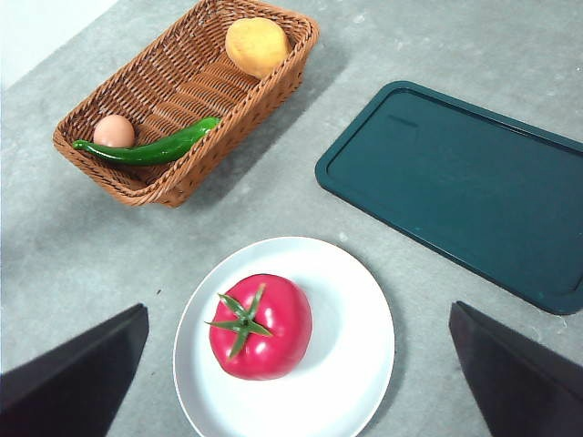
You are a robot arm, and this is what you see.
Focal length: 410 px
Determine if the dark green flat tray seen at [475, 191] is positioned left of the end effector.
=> No.
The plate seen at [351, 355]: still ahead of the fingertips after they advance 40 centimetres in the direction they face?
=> No.
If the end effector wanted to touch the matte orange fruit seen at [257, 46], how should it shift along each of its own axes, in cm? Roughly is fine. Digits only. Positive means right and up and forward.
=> -5, 8, 39
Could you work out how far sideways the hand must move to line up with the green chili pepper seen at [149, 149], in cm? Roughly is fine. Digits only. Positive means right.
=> -16
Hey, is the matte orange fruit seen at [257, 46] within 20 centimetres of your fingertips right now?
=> No.
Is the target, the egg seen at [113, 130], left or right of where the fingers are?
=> left
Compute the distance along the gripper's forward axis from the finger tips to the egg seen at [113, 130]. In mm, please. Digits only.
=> 371
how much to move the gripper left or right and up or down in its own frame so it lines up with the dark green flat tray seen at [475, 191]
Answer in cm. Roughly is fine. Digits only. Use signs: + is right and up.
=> 16, -4
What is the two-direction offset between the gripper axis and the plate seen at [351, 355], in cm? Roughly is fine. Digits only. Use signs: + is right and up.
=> 4, -15
